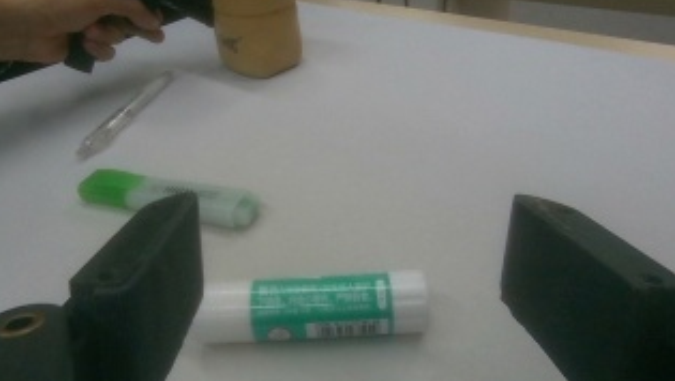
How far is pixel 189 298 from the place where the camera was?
0.092 m

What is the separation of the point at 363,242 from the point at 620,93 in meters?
0.249

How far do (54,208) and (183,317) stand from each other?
0.249m

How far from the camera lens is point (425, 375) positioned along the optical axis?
0.187 metres

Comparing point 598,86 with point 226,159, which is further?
point 598,86

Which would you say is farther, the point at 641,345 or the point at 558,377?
the point at 558,377

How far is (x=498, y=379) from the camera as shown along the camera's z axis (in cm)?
18.4

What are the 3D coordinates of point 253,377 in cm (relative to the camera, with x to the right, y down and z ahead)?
(-3.5, 7.7, 18.9)

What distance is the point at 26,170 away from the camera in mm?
324

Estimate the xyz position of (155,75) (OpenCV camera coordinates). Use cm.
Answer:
(-18.0, -11.3, 44.8)

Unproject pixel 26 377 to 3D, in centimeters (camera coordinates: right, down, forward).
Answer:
(-3.6, 2.2, 5.1)

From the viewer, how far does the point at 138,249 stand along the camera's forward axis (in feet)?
0.246

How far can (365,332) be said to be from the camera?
0.190 m

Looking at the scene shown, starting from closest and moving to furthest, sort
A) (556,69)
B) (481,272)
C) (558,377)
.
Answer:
1. (558,377)
2. (481,272)
3. (556,69)

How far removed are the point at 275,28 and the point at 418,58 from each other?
134 mm

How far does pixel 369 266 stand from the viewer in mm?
234

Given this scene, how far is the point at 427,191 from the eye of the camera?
0.280 metres

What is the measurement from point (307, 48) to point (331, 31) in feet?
0.164

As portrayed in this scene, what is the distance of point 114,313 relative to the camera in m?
0.064

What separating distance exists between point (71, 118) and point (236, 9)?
170 mm

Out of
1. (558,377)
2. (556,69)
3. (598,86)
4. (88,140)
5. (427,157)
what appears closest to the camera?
(558,377)

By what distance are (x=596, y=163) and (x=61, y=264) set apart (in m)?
0.318

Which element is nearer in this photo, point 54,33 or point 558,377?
point 558,377
